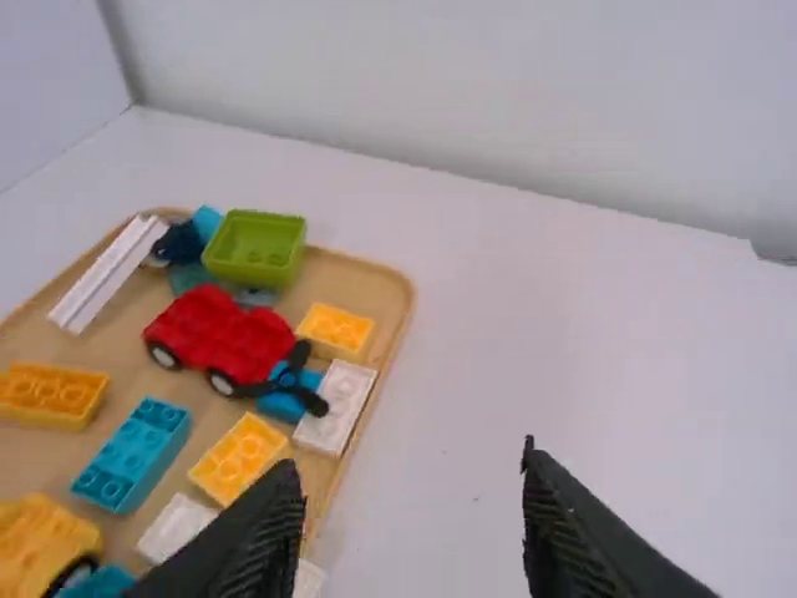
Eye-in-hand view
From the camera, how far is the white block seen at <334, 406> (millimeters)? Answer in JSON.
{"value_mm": 313}
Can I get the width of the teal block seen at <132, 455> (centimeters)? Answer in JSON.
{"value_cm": 3.7}
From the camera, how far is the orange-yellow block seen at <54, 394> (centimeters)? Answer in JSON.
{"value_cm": 29.5}
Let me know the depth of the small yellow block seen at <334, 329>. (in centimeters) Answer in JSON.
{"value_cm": 34.3}
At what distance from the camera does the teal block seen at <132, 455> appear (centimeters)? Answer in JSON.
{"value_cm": 27.1}
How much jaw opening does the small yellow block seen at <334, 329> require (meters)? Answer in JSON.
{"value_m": 0.049}
